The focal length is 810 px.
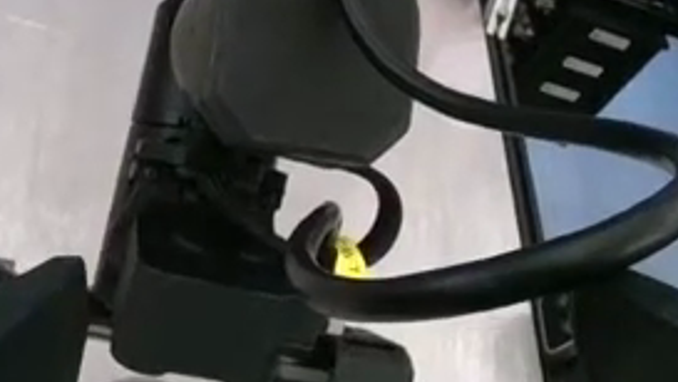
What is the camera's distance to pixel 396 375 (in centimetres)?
28.9

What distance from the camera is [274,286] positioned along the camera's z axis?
0.23m

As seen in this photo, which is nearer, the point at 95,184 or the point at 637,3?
the point at 95,184

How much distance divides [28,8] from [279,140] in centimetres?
41.4

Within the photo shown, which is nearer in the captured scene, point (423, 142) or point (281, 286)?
point (281, 286)

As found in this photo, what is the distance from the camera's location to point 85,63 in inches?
21.17

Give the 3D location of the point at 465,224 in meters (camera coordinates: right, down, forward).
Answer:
(0.089, 0.023, 0.595)

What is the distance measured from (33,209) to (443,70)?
37.6cm

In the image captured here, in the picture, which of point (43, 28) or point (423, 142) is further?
point (423, 142)

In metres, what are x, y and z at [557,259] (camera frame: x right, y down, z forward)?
(0.027, 0.008, 0.104)

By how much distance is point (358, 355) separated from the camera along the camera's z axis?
11.16 inches

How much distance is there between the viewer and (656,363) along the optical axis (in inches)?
3.63

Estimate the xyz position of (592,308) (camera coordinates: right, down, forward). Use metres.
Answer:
(0.032, 0.015, 0.106)

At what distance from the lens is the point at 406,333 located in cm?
51.4

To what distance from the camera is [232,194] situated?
0.851 feet

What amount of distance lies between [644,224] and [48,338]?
0.07 metres

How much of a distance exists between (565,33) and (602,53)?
0.05m

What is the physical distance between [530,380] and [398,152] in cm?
18.6

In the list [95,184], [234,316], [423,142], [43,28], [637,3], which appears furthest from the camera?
[637,3]

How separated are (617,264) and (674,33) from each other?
2.880 feet

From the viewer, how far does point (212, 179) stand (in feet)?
0.85

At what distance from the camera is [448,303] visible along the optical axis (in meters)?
0.11

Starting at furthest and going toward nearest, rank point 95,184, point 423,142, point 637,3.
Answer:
point 637,3 → point 423,142 → point 95,184
